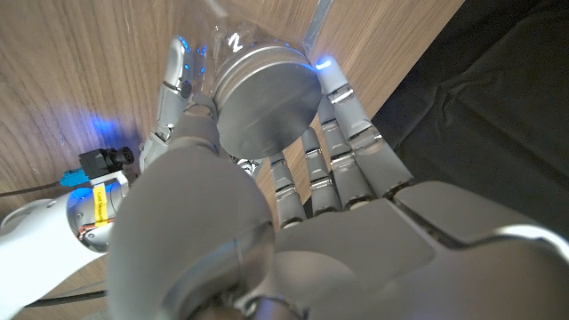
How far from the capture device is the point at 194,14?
0.176 metres

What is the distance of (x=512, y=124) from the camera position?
265mm

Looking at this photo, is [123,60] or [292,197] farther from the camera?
[123,60]

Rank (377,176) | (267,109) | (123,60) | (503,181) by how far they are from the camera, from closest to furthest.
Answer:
(377,176), (267,109), (123,60), (503,181)

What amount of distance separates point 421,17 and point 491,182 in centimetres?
24.0

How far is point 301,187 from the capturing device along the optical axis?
0.475 m

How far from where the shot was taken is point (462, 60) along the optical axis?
0.307m

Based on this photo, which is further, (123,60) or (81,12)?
(123,60)

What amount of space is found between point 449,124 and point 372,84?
135 mm

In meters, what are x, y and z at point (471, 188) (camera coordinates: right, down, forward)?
(0.287, 0.027, 0.304)

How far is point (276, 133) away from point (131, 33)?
0.152 meters

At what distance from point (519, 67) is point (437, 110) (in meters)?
0.095

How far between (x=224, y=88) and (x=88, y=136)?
200 mm

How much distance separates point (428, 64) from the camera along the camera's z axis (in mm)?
341

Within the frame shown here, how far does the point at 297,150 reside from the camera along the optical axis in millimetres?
379

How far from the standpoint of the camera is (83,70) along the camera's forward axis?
17.2 centimetres

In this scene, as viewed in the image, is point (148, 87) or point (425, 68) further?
point (425, 68)

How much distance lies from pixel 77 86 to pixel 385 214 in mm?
261

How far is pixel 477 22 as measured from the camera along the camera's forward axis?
0.975 ft

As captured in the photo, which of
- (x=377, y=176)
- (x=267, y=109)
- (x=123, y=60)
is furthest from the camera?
(x=123, y=60)

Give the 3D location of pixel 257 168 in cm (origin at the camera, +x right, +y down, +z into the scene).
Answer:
(-5.3, -0.2, 37.3)

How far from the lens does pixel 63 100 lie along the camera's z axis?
0.180m

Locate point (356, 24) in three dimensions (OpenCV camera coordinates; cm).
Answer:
(8.9, -16.8, 24.8)
